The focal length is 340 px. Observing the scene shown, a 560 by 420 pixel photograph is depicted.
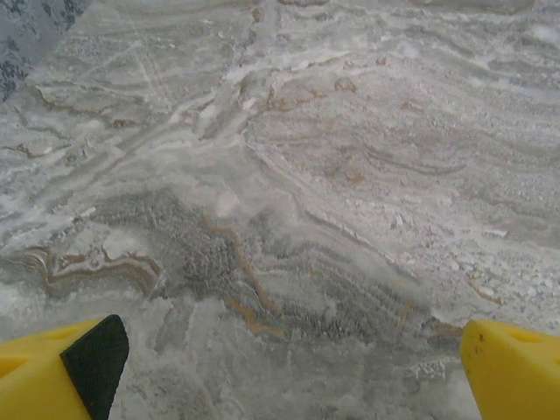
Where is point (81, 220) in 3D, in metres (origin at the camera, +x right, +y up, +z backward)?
(-0.104, -0.005, -0.176)

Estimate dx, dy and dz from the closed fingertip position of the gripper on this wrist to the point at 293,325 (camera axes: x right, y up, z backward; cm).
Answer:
(0.2, -1.1, -4.3)

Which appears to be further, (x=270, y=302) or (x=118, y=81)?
(x=118, y=81)

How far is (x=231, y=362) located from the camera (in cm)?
13.1

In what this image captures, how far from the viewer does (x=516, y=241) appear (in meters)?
0.147

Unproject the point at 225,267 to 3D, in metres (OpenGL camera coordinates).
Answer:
(-0.026, -0.025, -0.153)

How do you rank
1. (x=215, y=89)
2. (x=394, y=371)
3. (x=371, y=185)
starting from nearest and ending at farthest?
(x=394, y=371) → (x=371, y=185) → (x=215, y=89)

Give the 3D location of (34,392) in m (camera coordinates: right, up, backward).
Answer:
(-0.047, -0.034, -0.063)

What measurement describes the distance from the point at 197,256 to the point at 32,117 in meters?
0.170

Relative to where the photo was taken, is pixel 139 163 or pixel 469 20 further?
pixel 469 20

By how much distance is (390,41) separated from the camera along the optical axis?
0.237m

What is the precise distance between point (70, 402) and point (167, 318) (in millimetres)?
70

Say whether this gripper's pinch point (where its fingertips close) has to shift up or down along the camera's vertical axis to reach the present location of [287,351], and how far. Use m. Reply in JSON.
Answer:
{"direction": "down", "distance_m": 0.019}

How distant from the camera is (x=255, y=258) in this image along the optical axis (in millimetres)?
154

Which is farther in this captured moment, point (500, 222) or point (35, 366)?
point (500, 222)

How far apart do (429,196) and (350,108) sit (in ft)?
0.240

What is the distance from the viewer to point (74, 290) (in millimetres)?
154

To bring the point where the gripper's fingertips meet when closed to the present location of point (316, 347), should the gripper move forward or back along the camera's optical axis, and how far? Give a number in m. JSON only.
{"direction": "forward", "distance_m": 0.038}

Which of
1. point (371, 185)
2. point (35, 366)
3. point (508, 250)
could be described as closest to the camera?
point (35, 366)

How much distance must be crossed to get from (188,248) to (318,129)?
9.7 centimetres

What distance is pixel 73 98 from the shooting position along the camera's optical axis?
0.236m

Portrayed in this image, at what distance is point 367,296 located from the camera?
140mm

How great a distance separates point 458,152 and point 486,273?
67mm

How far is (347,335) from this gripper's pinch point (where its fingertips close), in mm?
47

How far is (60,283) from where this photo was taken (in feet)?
0.514

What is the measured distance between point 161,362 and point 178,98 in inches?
6.40

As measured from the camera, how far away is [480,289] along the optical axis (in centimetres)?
13.7
